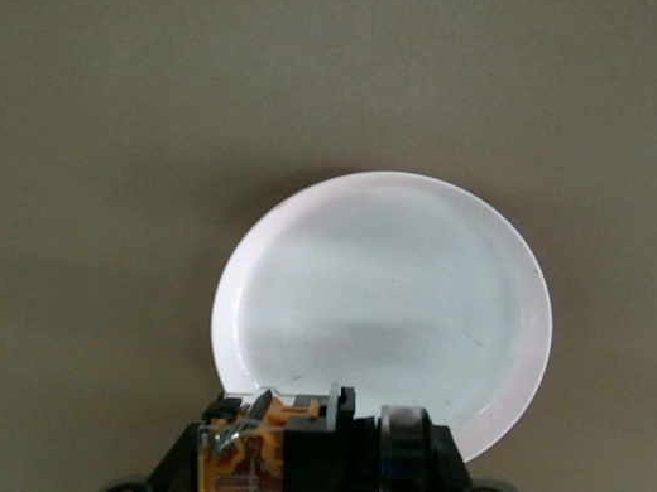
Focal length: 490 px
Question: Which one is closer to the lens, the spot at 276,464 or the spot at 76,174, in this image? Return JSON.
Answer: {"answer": "spot at 276,464"}

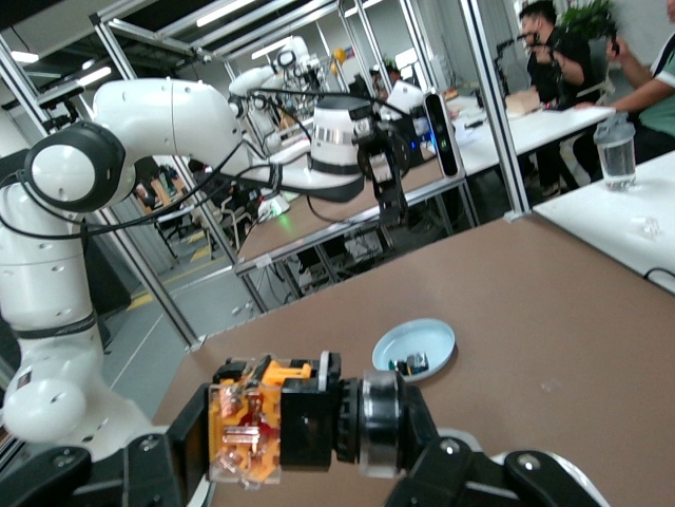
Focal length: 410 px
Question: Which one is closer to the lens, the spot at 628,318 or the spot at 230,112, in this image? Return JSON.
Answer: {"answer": "spot at 230,112"}

